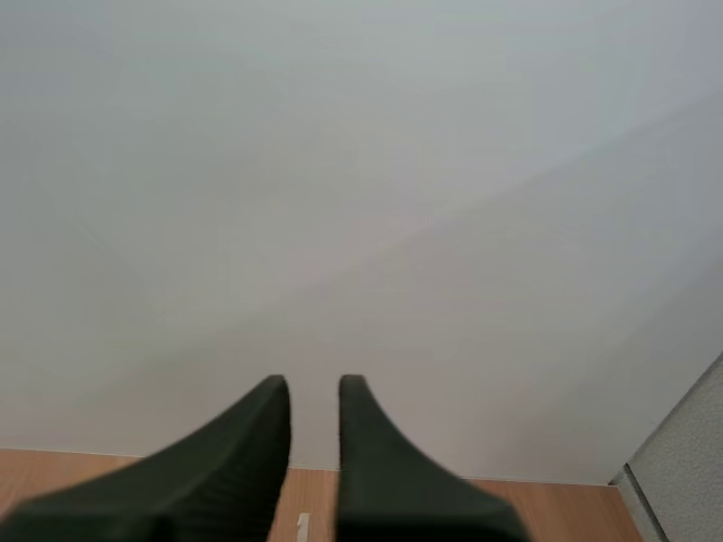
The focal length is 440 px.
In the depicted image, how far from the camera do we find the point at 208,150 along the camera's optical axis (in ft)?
1.040

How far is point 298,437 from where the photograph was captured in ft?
1.779

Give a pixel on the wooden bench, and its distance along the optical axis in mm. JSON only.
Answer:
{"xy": [554, 514], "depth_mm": 567}

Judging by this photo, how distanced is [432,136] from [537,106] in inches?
2.91

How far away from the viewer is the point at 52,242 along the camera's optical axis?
0.364 metres

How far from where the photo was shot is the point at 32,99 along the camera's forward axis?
0.292 metres

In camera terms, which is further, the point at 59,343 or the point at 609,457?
the point at 609,457

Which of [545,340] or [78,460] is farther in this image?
[78,460]

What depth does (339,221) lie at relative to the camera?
1.165ft

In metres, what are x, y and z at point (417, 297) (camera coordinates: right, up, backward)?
(0.049, -0.020, -0.404)

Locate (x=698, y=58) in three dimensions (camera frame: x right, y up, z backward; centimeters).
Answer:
(21.8, 14.2, -28.3)

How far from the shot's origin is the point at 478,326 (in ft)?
1.405

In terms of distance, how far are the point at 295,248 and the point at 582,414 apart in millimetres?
398

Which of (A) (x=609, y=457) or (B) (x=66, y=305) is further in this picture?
(A) (x=609, y=457)

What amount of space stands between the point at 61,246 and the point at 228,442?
1.235ft

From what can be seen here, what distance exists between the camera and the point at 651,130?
311 millimetres

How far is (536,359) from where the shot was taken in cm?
45.8

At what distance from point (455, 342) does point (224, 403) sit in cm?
27.2
